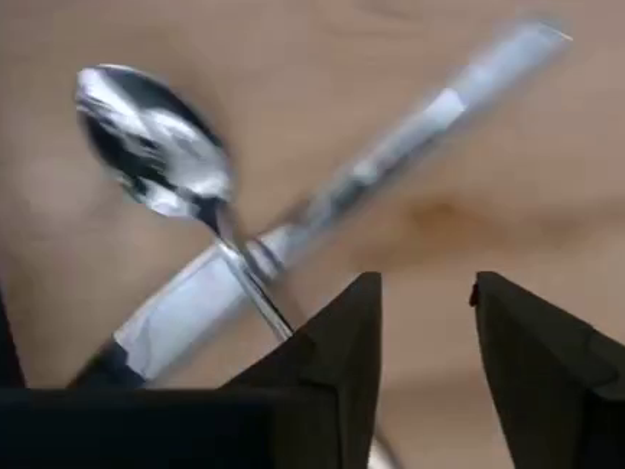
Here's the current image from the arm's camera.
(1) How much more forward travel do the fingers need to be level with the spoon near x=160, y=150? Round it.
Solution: 0.05 m from the fingertips.
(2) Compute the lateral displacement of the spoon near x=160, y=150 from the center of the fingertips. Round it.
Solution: 0.08 m to the left, roughly.
